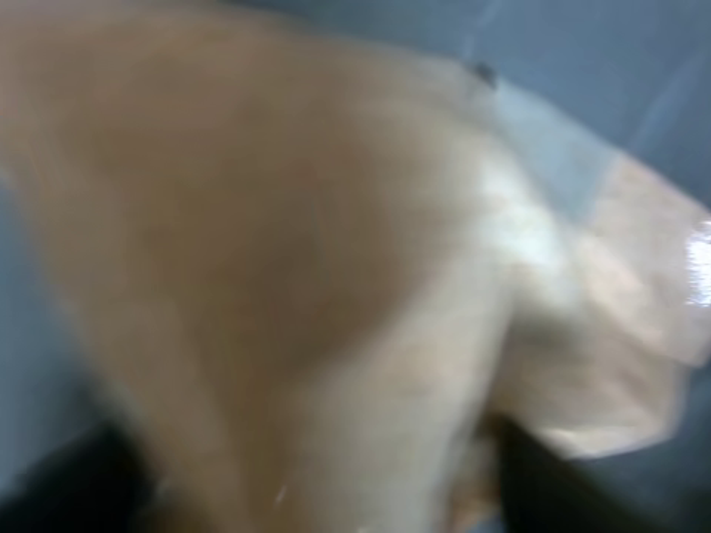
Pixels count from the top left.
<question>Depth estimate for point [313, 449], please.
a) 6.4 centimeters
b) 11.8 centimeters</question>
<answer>b</answer>
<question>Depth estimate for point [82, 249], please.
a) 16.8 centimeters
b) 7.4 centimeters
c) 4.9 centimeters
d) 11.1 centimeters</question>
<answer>d</answer>
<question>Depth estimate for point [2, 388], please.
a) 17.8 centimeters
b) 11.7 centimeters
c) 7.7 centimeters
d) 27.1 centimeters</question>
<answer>b</answer>
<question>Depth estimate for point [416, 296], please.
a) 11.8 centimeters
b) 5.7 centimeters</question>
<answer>a</answer>
